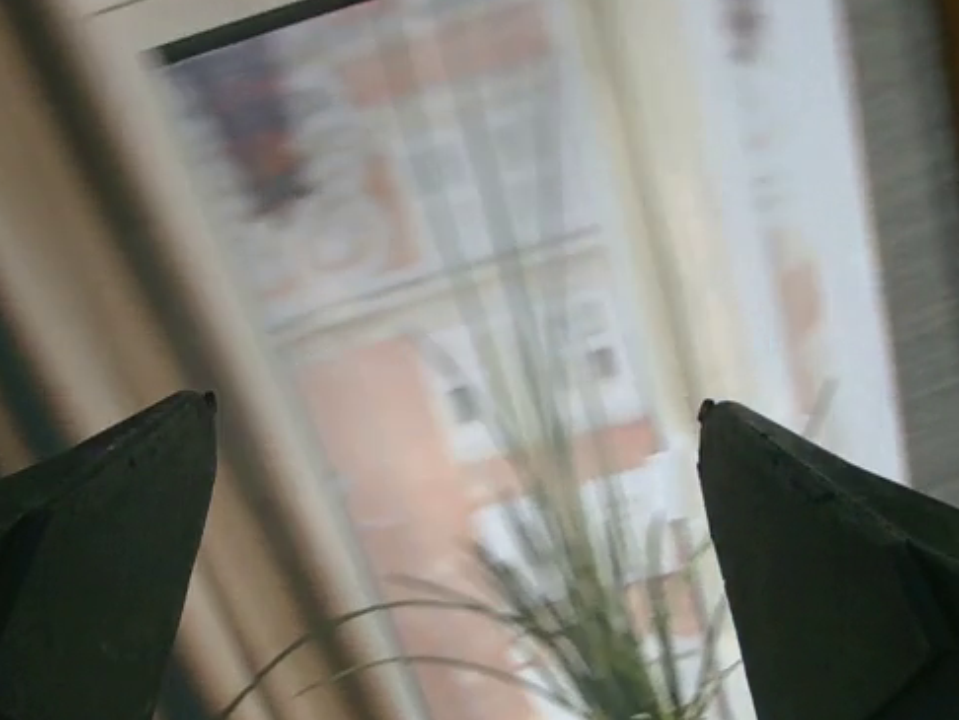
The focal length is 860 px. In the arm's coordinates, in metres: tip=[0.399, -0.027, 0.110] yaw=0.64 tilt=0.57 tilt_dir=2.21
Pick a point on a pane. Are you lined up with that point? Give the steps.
Pane: pixel (391, 143)
Spot straight below the gripper: (458, 279)
Offset right in the picture ≈ -0.018 m
Offset up in the picture ≈ 0.037 m
Picture right, in the arm's axes = (cos(yaw), sin(yaw)) = (cos(0.64), sin(0.64)) = (0.802, 0.597)
Picture up, in the arm's axes = (-sin(yaw), cos(yaw)) = (-0.597, 0.802)
Move = offset right × picture right + offset up × picture up = -0.018 × (0.802, 0.597) + 0.037 × (-0.597, 0.802) = (-0.037, 0.019) m
Target = tip + move = (0.399, -0.027) + (-0.037, 0.019) = (0.362, -0.008) m
Length of the move = √((-0.037)² + 0.019²) = 0.042 m
Lined up (within 0.02 m)? 0.042 ≥ 0.02, so no
